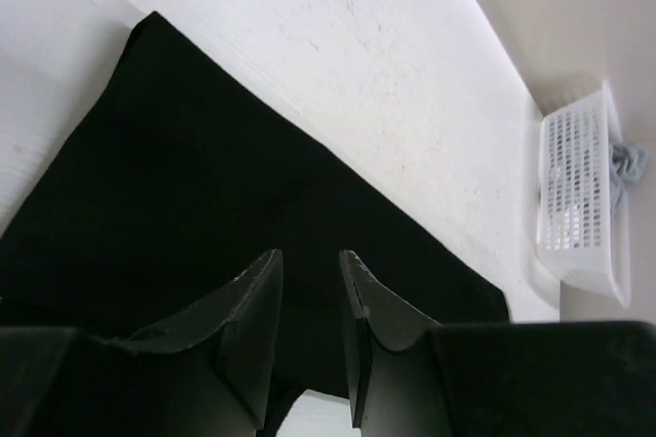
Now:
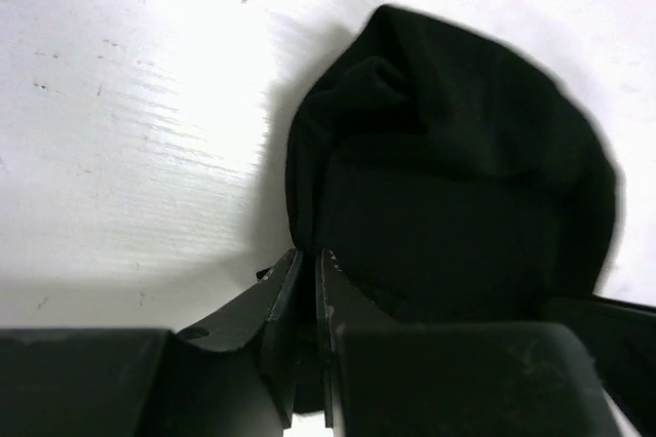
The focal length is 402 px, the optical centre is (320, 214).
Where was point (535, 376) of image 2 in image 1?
on the gripper
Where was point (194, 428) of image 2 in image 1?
on the gripper
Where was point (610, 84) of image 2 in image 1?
[464, 203]
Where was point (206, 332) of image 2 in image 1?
on the gripper
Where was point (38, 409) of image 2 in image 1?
on the gripper
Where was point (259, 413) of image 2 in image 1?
on the gripper
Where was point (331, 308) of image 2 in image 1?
on the gripper
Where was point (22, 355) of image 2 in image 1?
on the gripper
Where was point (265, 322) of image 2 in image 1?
on the gripper
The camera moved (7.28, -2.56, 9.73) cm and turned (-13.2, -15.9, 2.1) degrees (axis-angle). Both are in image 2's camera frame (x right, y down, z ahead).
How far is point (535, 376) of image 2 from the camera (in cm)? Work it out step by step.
Match in image 1: it moves with the camera, so can't triangulate
Depth ~ 3.1 cm
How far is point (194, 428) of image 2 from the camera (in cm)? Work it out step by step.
Match in image 1: it moves with the camera, so can't triangulate
Depth ~ 4.8 cm
